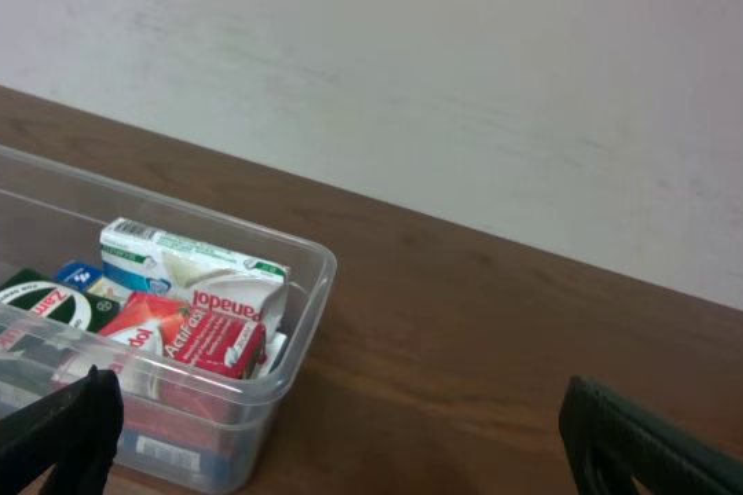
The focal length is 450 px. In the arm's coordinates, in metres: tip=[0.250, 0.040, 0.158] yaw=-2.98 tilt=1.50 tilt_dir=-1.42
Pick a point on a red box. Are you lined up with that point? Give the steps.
Red box: at (200, 337)
Where the gripper would land if lowered straight down: below the image
Error right in the image ~ -0.060 m
Error up in the image ~ 0.123 m
Image right, in the arm's axes = (cos(yaw), sin(yaw)) = (cos(-2.98), sin(-2.98)) = (-0.987, -0.161)
Image up, in the arm's axes = (-sin(yaw), cos(yaw)) = (0.161, -0.987)
Move = error right * image right + error up * image up = -0.060 * (-0.987, -0.161) + 0.123 * (0.161, -0.987) = (0.079, -0.112) m
Goal = tip + move = (0.250, 0.040) + (0.079, -0.112) = (0.329, -0.072) m
Distance to move = sqrt(0.079**2 + (-0.112)**2) = 0.137 m
Lined up (within 0.02 m)? 0.137 >= 0.02, so no
